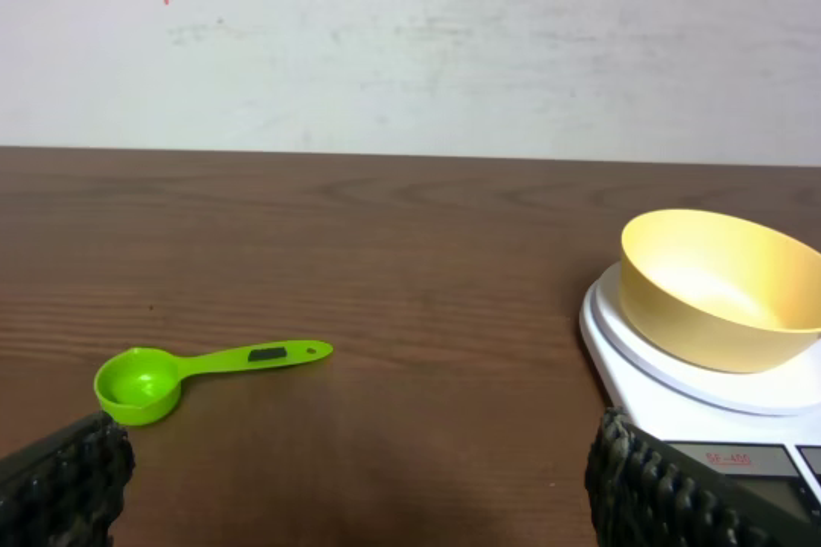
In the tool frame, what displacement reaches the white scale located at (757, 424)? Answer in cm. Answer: 21.2cm right; 11.7cm down; 13.0cm forward
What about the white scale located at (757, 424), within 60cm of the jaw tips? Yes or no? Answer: yes
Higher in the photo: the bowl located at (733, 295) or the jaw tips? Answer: the bowl located at (733, 295)
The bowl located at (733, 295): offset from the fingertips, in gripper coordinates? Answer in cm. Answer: 24.1cm right; 8.1cm down; 21.0cm forward
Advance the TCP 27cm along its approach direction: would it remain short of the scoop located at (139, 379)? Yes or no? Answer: no
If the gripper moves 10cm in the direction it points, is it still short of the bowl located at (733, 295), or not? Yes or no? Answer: yes
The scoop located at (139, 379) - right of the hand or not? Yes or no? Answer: no
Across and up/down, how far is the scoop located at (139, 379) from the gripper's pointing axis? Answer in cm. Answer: 13.2cm left; 11.1cm down
